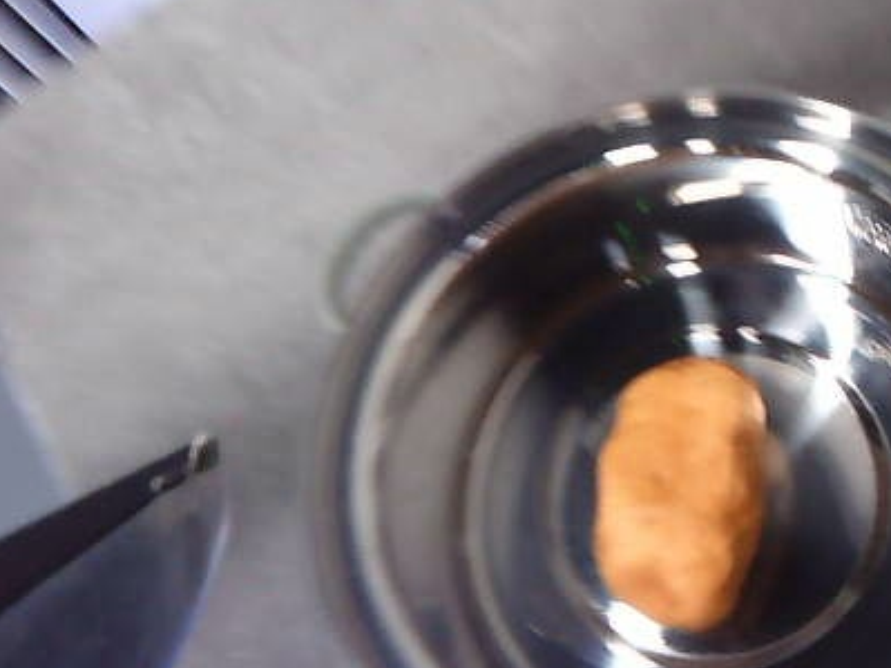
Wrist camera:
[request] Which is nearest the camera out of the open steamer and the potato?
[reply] potato
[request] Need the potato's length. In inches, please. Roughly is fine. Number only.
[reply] 4
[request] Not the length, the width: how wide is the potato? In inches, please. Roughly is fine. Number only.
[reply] 2
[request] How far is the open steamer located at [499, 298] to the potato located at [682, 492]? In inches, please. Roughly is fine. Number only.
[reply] 4
